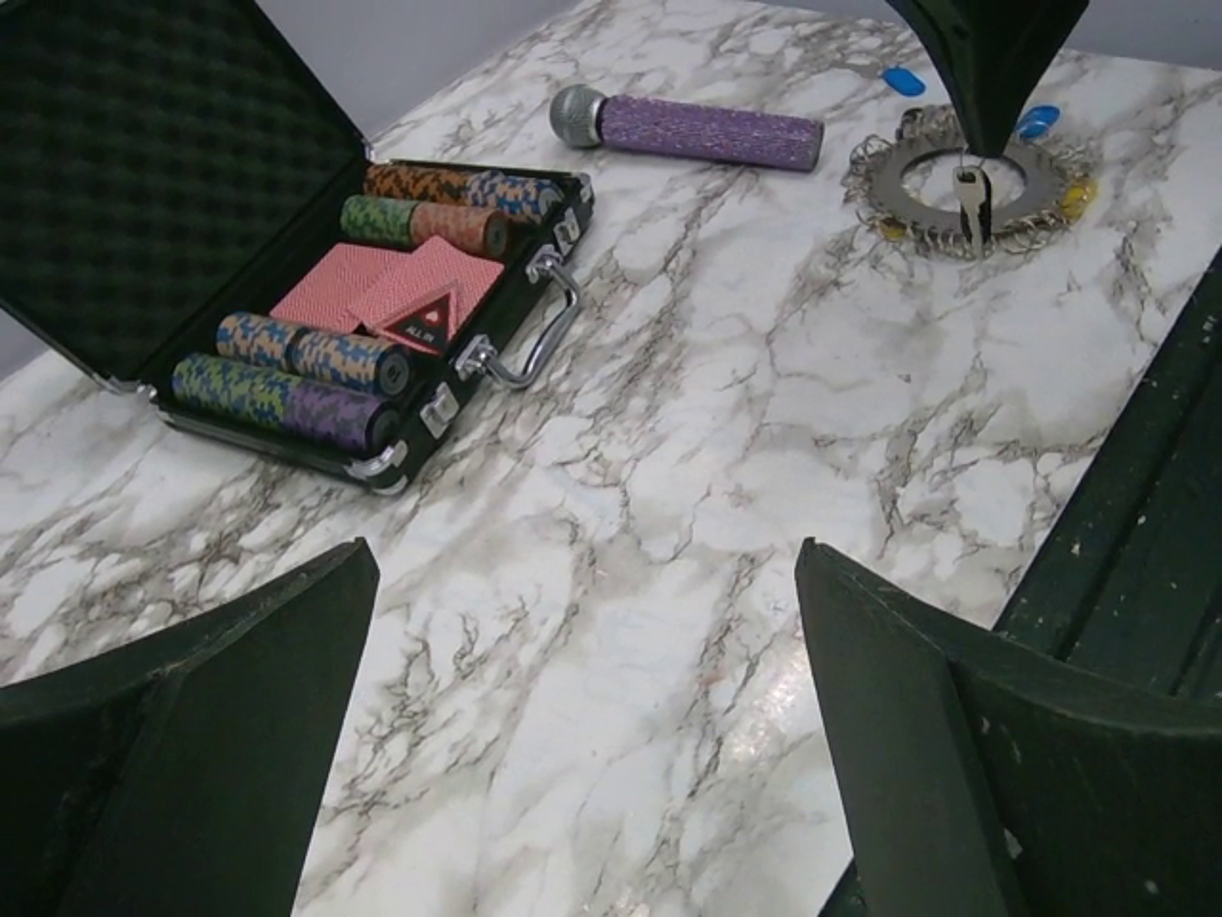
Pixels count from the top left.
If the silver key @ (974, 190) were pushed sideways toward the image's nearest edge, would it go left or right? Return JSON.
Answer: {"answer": "right"}
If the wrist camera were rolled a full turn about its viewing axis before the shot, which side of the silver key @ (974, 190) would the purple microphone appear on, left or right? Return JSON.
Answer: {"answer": "left"}
